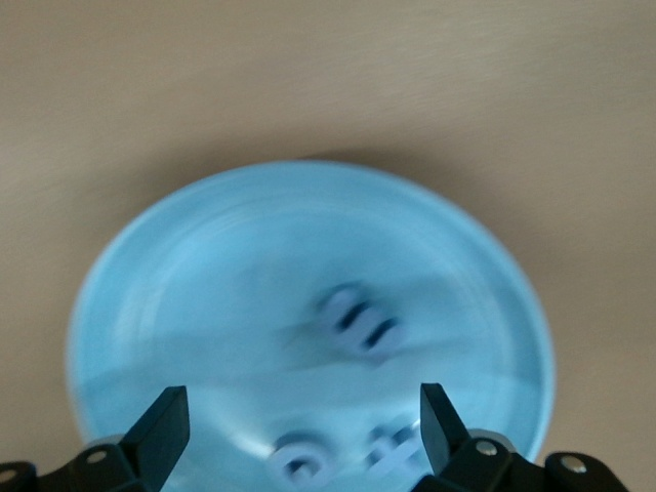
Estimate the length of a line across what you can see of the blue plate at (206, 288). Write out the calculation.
Physical span ≈ 18.4 cm
Opposite edges: (70, 326), (546, 326)
Span in pixels = 546 - 70 = 476 px
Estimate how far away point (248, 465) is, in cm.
19.9
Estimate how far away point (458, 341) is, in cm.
17.2
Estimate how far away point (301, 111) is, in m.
0.154
